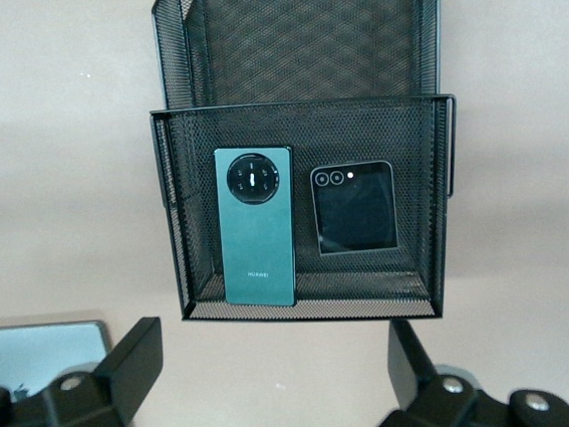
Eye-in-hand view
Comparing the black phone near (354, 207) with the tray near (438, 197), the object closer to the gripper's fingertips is the black phone.
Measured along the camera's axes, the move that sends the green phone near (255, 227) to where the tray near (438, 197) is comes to 164mm to the right, 28mm up and 15mm back.
